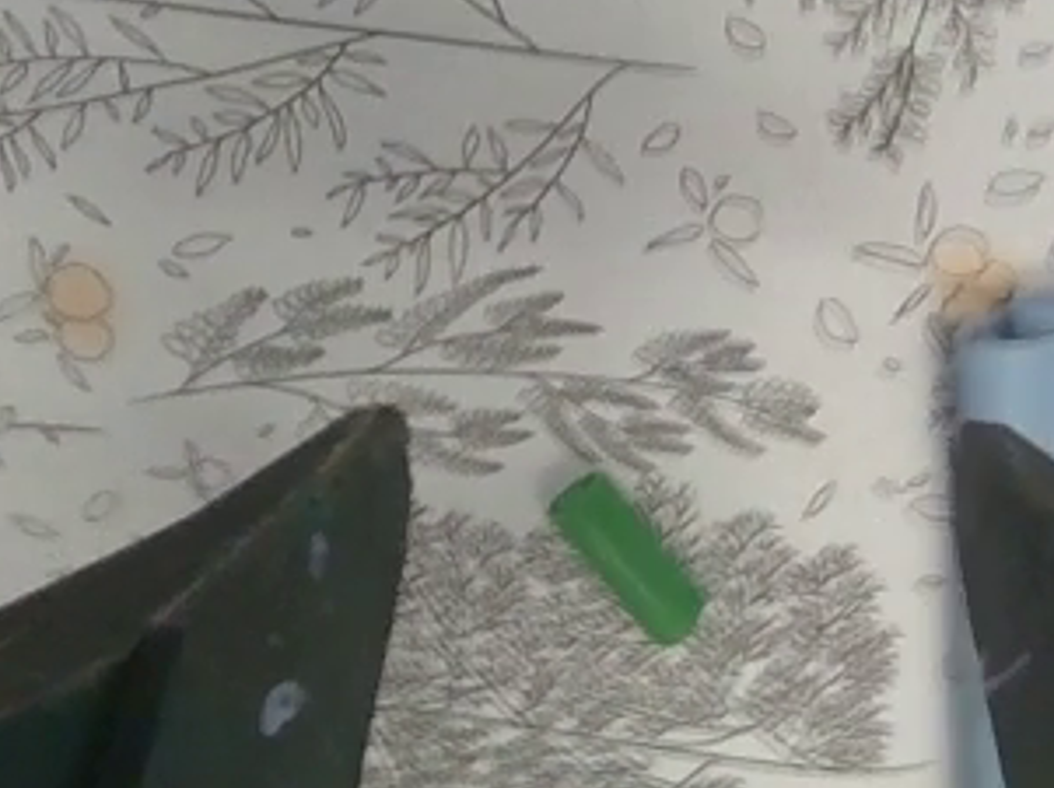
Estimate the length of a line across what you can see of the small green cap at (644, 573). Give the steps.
True size ≈ 3.2 cm
Endpoints: (570, 489), (692, 628)
Size in the image = √((692 - 570)² + (628 - 489)²) = 185 px
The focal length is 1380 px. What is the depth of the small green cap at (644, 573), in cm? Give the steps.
Distance = focal length × true size / size in the image = 1380 × 3.2 / 185 = 23.9 cm
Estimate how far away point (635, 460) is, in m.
0.231
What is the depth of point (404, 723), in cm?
24.4
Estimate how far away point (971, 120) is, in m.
0.218
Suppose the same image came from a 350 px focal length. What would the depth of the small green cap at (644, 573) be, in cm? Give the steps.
Distance = focal length × true size / size in the image = 350 × 3.2 / 185 = 6.1 cm
